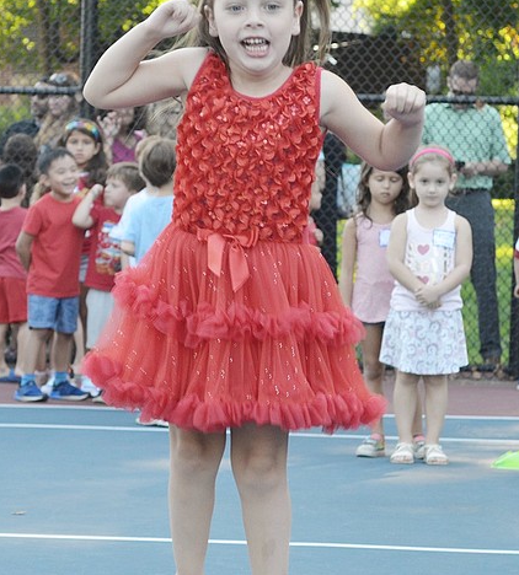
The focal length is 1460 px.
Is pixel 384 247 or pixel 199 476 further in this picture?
pixel 384 247

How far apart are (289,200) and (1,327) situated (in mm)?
5988

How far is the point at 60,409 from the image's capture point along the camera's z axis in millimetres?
8303

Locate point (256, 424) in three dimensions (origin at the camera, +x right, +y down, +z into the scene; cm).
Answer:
(-1, 33, 353)

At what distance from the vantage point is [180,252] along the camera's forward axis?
3597mm

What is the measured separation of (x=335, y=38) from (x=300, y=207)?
31.4ft

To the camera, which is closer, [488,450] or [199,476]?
[199,476]

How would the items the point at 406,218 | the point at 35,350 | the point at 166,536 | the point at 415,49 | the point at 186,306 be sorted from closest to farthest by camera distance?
the point at 186,306 → the point at 166,536 → the point at 406,218 → the point at 35,350 → the point at 415,49

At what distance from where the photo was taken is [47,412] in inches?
323

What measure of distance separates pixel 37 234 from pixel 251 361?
521cm

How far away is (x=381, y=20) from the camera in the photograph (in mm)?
13550

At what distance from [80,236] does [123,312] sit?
4.99 metres

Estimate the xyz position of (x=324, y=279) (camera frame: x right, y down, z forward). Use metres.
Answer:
(0.16, -0.02, 3.64)

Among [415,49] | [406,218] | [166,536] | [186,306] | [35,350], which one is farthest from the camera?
[415,49]

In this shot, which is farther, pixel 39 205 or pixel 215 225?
pixel 39 205

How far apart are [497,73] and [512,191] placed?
1.63m

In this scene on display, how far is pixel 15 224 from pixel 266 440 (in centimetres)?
609

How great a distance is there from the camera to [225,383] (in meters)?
3.49

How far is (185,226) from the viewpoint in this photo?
363 cm

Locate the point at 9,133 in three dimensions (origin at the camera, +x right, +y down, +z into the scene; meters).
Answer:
(-1.78, -1.10, 10.49)

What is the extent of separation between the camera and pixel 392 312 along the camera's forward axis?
6.95 metres

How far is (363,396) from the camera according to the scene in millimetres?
3632

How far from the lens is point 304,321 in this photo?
3531 millimetres
